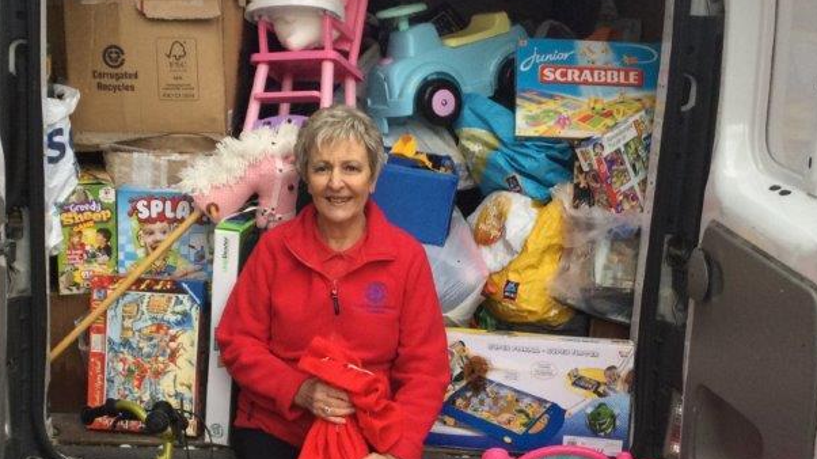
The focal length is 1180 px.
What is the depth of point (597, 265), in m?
3.66
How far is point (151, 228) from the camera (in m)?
3.70
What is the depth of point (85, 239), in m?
3.68
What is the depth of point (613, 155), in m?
3.56
